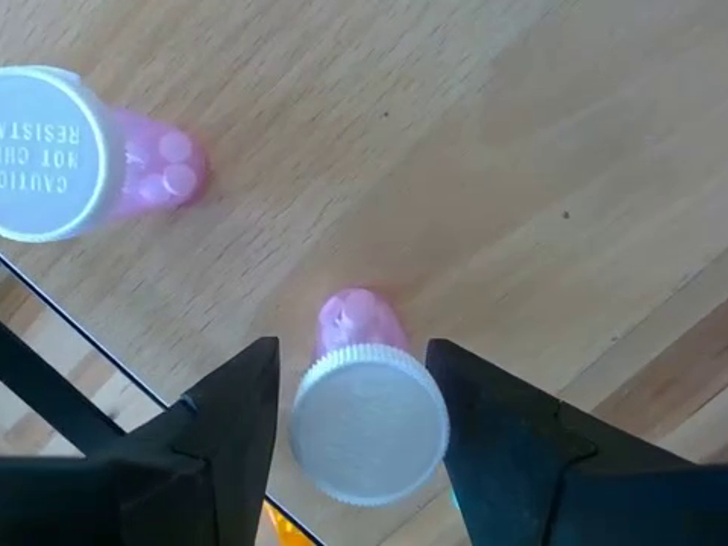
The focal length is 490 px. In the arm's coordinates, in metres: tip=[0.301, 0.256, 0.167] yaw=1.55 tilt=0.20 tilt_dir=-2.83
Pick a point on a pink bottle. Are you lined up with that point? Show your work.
Pink bottle: at (363, 410)
Going straight down, the gripper lands at: (362, 362)
Gap right in the picture ≈ -0.001 m
Gap up in the picture ≈ 0.003 m
Picture right, in the arm's axes = (cos(yaw), sin(yaw)) = (cos(1.55), sin(1.55)) = (0.021, 1.000)
Picture up, in the arm's axes = (-sin(yaw), cos(yaw)) = (-1.000, 0.021)
Move = gap right × picture right + gap up × picture up = -0.001 × (0.021, 1.000) + 0.003 × (-1.000, 0.021) = (-0.003, -0.001) m
Target = tip + move = (0.301, 0.256) + (-0.003, -0.001) = (0.298, 0.255) m
Length of the move = √((-0.003)² + (-0.001)²) = 0.003 m
Lined up (within 0.02 m)? 0.003 < 0.02, so yes
